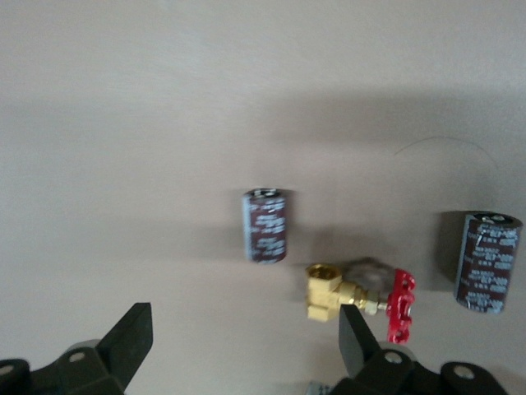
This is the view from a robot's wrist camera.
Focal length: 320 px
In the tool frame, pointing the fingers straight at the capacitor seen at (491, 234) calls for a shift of 14.7 cm right and 4.0 cm up.
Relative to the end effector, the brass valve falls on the right.
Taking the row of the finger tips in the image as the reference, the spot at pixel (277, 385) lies below it.
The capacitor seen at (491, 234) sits 15.5 cm from the gripper's fingertips.
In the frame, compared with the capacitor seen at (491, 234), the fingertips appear lower.
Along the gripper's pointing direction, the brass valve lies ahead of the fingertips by 5.8 cm.
